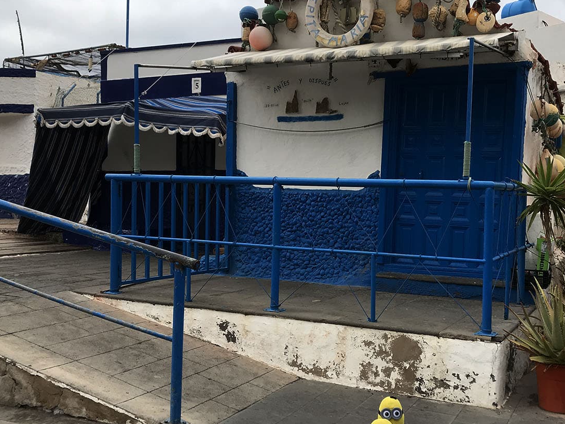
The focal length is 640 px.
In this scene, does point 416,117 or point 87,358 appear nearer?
point 87,358

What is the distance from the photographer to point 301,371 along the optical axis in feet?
17.0

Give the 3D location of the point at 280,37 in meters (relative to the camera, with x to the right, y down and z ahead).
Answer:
(-0.02, -2.01, 7.45)

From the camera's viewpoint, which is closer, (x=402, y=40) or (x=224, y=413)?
(x=224, y=413)

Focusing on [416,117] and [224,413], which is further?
[416,117]

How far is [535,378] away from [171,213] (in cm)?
353

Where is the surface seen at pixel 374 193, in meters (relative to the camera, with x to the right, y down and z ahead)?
(1.01, -0.20, 6.97)

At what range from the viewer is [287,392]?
4822 millimetres

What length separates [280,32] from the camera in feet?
24.4

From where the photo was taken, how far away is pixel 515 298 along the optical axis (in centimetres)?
622

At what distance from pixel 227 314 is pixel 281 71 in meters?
3.24

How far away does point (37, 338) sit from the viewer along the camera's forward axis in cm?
486

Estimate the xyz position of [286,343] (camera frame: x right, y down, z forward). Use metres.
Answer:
(0.03, 1.08, 5.24)

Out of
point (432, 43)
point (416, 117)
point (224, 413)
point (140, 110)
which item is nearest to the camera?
point (224, 413)

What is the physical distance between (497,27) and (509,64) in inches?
18.5

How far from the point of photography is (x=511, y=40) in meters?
5.78

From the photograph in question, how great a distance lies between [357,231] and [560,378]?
3.09 metres

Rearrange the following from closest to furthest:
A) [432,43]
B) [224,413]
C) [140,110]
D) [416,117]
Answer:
[224,413] < [432,43] < [416,117] < [140,110]

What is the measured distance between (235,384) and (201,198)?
579cm

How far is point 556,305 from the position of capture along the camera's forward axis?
446cm

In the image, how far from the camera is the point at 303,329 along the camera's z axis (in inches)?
204

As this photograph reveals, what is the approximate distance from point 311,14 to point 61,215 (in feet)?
20.0

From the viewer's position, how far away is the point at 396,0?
265 inches
